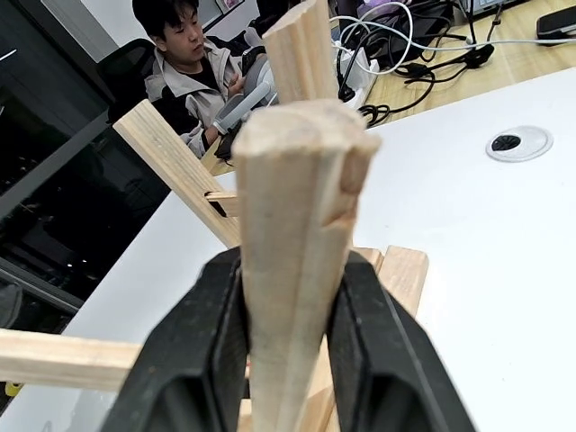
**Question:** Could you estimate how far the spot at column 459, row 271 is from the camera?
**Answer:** Depth: 0.239 meters.

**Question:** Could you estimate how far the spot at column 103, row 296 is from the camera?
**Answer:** Depth: 0.518 meters.

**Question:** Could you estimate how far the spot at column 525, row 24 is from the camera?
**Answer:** Depth: 0.430 meters.

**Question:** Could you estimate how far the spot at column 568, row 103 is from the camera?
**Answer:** Depth: 0.288 meters.

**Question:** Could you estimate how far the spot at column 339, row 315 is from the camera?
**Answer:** Depth: 0.067 meters.

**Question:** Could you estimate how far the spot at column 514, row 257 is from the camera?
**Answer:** Depth: 0.225 meters.

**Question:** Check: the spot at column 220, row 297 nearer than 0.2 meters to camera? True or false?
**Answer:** True

